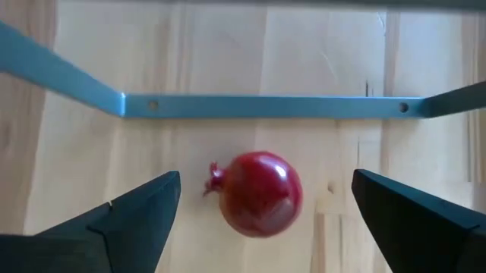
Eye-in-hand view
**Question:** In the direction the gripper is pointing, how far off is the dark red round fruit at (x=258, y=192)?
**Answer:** To be level with the dark red round fruit at (x=258, y=192), the gripper must still advance 0.8 cm.

